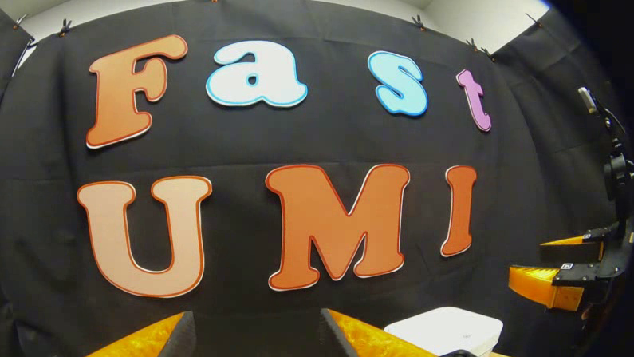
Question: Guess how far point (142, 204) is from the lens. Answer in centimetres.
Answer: roughly 44.3 centimetres

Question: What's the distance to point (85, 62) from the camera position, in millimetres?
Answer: roughly 425 millimetres

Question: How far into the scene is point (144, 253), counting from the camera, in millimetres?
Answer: roughly 430 millimetres

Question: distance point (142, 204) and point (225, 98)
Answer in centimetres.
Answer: roughly 32.8 centimetres

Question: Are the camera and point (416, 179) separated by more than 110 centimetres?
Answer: no

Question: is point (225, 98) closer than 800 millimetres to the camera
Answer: yes

